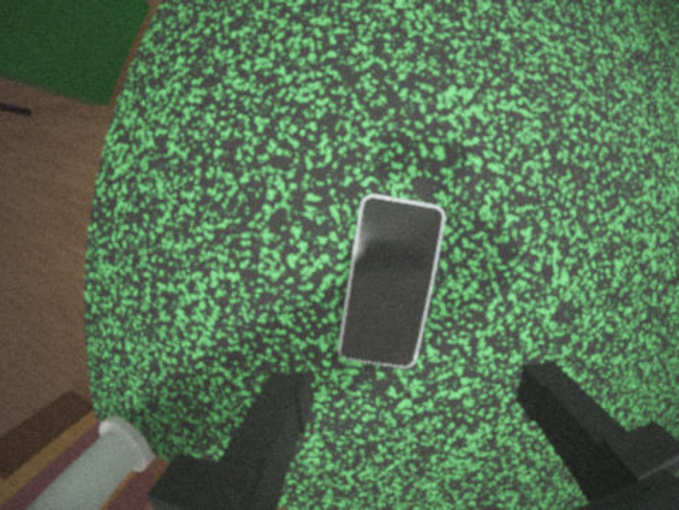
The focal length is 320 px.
<question>In this picture, how far from the camera is pixel x=195, y=418 (centimeters)? Return JSON.</question>
<answer>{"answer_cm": 31.2}</answer>
<question>Please tell me whether pixel x=47, y=172 or the phone seen at x=391, y=281 is farther from the camera. Return JSON.</question>
<answer>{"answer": "pixel x=47, y=172"}</answer>
<question>Pixel x=446, y=493 — depth (centimeters)? Return JSON.</question>
<answer>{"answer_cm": 29.7}</answer>
<question>What's the z-distance of pixel x=280, y=19 from the camera (centimeters)? Return JSON.</question>
<answer>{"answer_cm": 24.8}</answer>
